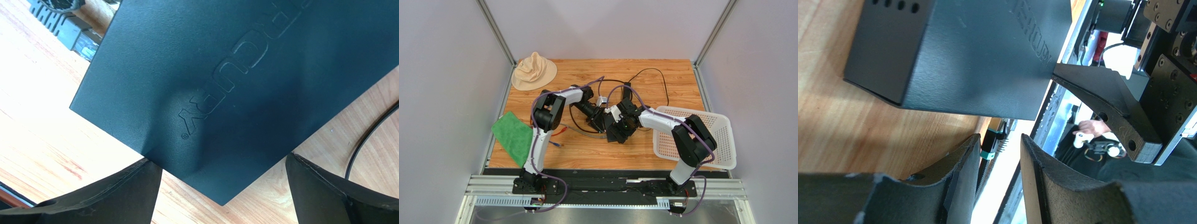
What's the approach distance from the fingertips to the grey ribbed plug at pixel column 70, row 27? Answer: approximately 22 mm
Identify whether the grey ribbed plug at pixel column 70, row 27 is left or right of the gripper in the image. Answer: left
